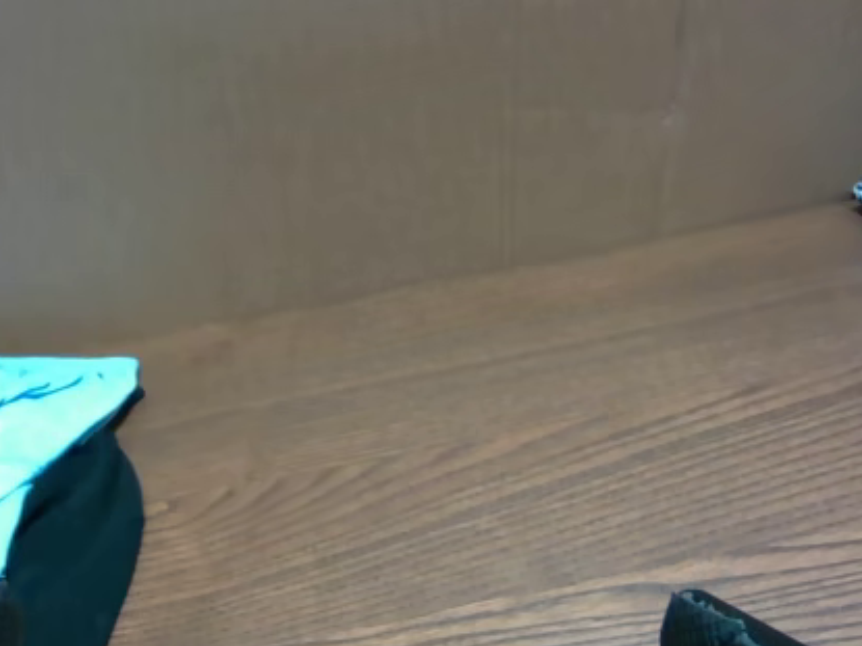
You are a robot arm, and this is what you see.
Q: depth from camera for the dark cloth at pixel 73,572
[cm] Round it. Number only.
A: 35
Q: How much lateral travel brings the tool tip in line with the dark cloth at pixel 73,572 (cm)? Round it. Number only. Count right as positive.
A: -14
